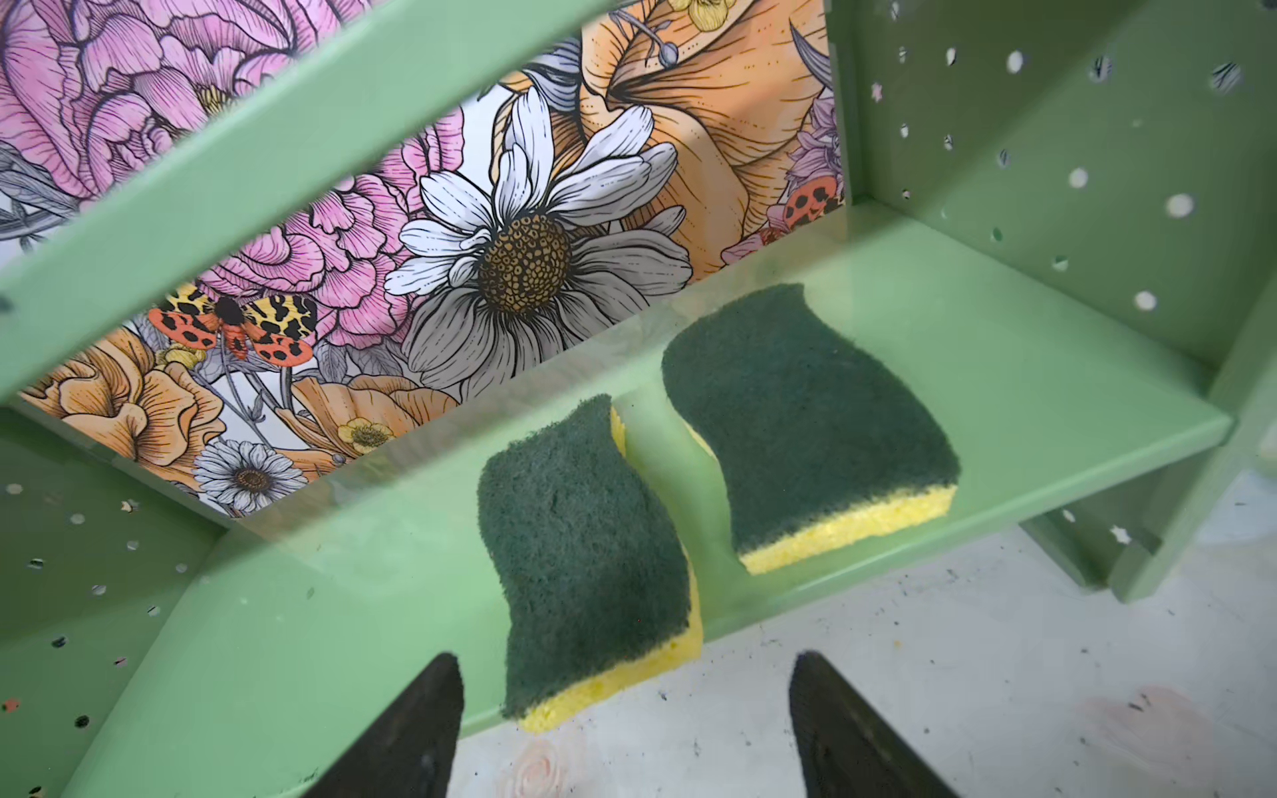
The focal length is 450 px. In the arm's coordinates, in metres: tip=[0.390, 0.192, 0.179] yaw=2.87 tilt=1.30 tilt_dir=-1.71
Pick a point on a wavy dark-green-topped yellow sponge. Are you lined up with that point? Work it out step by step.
Wavy dark-green-topped yellow sponge: at (835, 455)
Going straight down, the gripper lands at: (695, 737)
Gap right in the image ≈ 0.059 m
Gap up in the image ≈ 0.057 m
Image right, in the arm's axes = (cos(yaw), sin(yaw)) = (cos(2.87), sin(2.87)) = (-0.963, 0.268)
Image up, in the arm's axes = (-sin(yaw), cos(yaw)) = (-0.268, -0.963)
Move = gap right × image right + gap up × image up = 0.059 × (-0.963, 0.268) + 0.057 × (-0.268, -0.963) = (-0.072, -0.039) m
Goal = tip + move = (0.390, 0.192) + (-0.072, -0.039) = (0.318, 0.153) m
Distance to move = √((-0.072)² + (-0.039)²) = 0.082 m
Lined up (within 0.02 m)? 0.082 ≥ 0.02, so no
